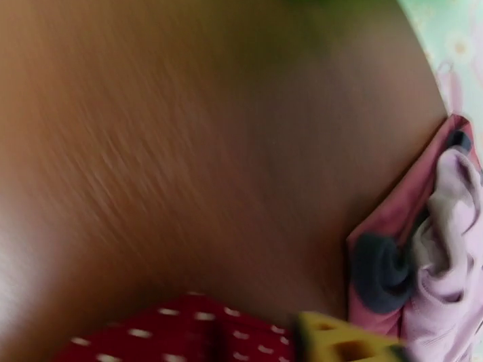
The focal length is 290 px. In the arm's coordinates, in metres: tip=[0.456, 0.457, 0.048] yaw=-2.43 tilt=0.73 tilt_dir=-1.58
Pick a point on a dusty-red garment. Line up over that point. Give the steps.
Dusty-red garment: at (161, 342)
Where the gripper would land: (219, 294)
Gap right in the image: about -0.034 m
Gap up in the image: about 0.002 m
Image right, in the arm's axes = (cos(yaw), sin(yaw)) = (cos(-2.43), sin(-2.43)) = (-0.757, -0.653)
Image up, in the arm's axes = (-sin(yaw), cos(yaw)) = (0.653, -0.757)
Move = gap right * image right + gap up * image up = -0.034 * (-0.757, -0.653) + 0.002 * (0.653, -0.757) = (0.027, 0.021) m
Goal = tip + move = (0.456, 0.457) + (0.027, 0.021) = (0.483, 0.478) m
Distance to move = sqrt(0.027^2 + 0.021^2) = 0.034 m
Lined up already (within 0.02 m)? 0.034 >= 0.02, so no
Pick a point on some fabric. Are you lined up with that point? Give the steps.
Fabric: at (452, 302)
Where the gripper would land: (219, 294)
Gap right in the image: about 0.123 m
Gap up in the image: about -0.028 m
Image right, in the arm's axes = (cos(yaw), sin(yaw)) = (cos(-2.43), sin(-2.43)) = (-0.757, -0.653)
Image up, in the arm's axes = (-sin(yaw), cos(yaw)) = (0.653, -0.757)
Move = gap right * image right + gap up * image up = 0.123 * (-0.757, -0.653) + (-0.028) * (0.653, -0.757) = (-0.111, -0.059) m
Goal = tip + move = (0.456, 0.457) + (-0.111, -0.059) = (0.345, 0.398) m
Distance to move = sqrt((-0.111)^2 + (-0.059)^2) = 0.126 m
Lined up (within 0.02 m)? 0.126 >= 0.02, so no
